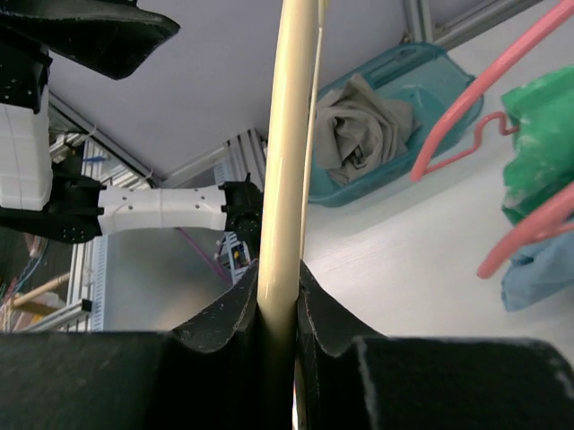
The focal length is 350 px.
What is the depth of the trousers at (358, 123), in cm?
57.1
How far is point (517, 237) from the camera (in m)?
0.20
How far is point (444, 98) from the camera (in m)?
0.67
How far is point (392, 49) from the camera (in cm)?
68.9
